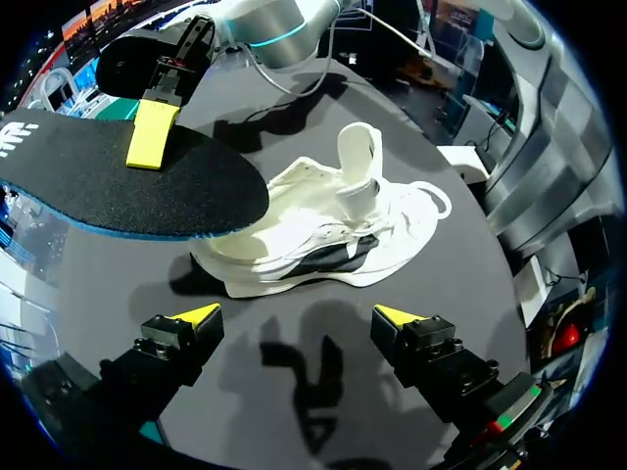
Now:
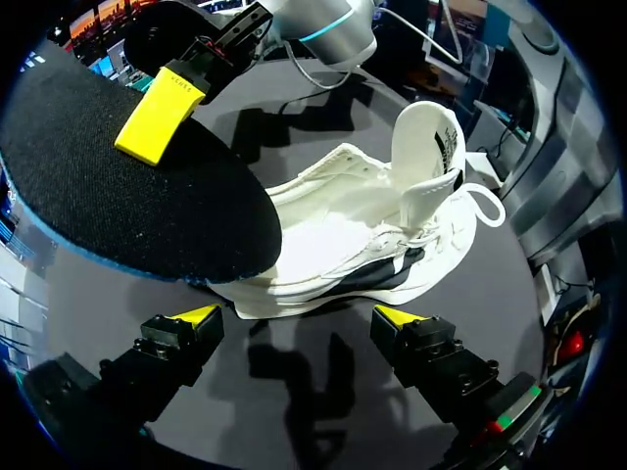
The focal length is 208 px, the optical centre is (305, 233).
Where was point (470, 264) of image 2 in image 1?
[437, 253]
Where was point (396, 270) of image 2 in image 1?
[350, 255]
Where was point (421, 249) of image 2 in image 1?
[374, 238]
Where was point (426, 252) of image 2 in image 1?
[380, 240]
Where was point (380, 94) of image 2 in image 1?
[358, 93]
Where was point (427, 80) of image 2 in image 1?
[420, 74]
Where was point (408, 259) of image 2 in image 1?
[361, 246]
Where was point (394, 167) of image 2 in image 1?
[344, 172]
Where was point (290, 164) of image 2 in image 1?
[273, 167]
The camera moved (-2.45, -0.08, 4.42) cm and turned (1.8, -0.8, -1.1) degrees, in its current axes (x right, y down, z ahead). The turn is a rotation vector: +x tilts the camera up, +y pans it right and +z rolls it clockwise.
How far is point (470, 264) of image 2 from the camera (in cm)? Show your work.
Same point in image 1: (437, 253)
Lens distortion: too large to triangulate
Depth by eye ≈ 20.8 cm
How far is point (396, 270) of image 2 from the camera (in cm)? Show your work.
Same point in image 1: (350, 255)
Lens distortion: too large to triangulate
Depth by eye ≈ 14.5 cm
